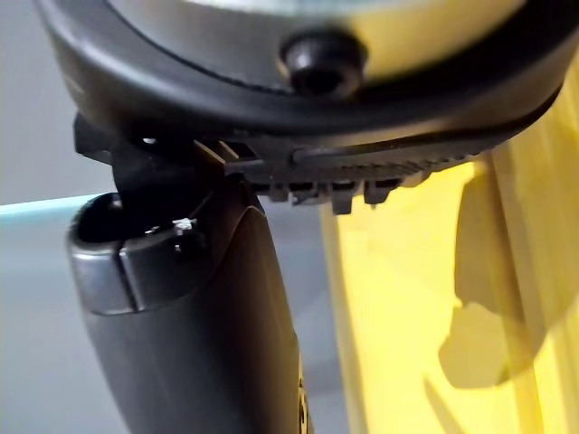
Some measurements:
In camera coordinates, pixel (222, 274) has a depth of 5.1 cm.
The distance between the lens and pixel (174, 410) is 5.2 cm.
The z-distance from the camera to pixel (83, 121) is 6.3 cm.
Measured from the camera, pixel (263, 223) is 6.9 cm away.
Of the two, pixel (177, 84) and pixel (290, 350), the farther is pixel (290, 350).
